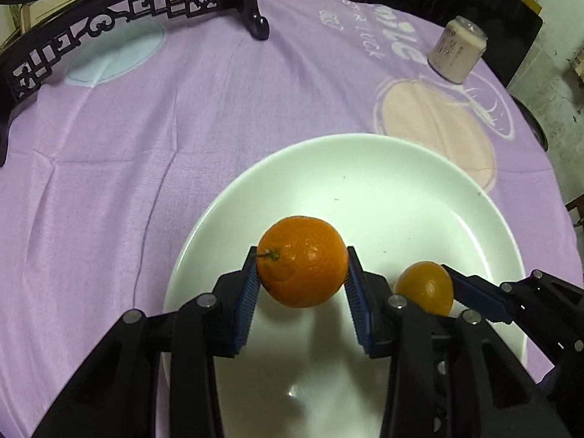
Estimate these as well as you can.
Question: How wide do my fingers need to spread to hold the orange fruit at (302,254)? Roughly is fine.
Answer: 4 cm

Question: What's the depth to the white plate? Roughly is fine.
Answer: 11 cm

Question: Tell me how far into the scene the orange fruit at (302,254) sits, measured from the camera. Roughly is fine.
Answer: 9 cm

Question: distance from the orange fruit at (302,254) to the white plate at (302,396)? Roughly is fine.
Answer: 10 cm

